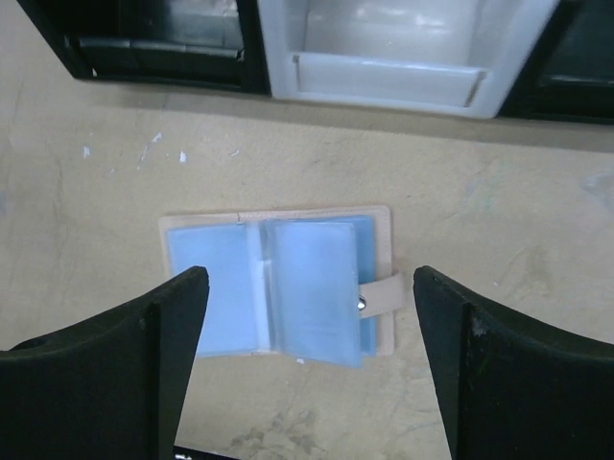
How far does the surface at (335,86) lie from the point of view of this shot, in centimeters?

19.7cm

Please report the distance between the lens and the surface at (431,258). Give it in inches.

9.7in

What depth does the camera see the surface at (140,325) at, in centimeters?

9.2cm

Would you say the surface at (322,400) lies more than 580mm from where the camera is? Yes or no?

No

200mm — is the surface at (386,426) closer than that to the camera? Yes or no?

No

